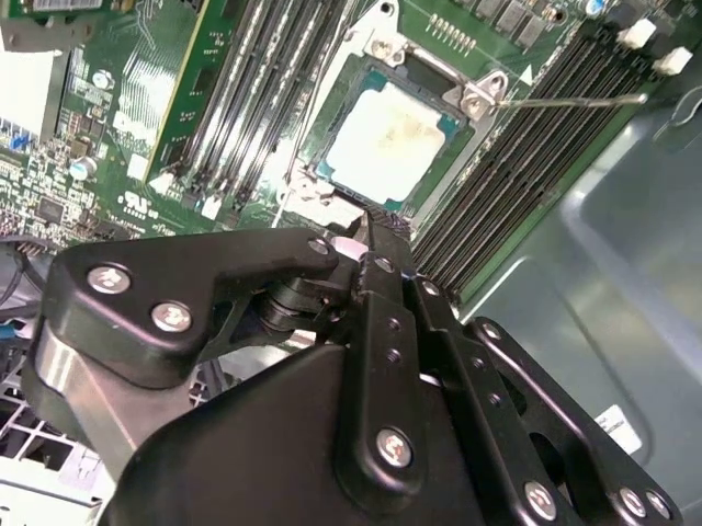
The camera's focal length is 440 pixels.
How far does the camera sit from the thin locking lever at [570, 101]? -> It's roughly 186 mm from the lens.
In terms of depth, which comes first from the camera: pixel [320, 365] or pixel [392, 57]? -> Pixel [320, 365], by the look of it.
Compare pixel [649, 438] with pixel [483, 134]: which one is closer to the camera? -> Going with pixel [649, 438].
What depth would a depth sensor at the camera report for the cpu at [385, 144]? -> About 193 mm from the camera.
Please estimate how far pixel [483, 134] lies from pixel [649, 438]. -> Close to 134 mm.
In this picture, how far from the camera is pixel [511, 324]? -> Maybe 212 mm.
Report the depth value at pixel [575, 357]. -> 170 mm from the camera.
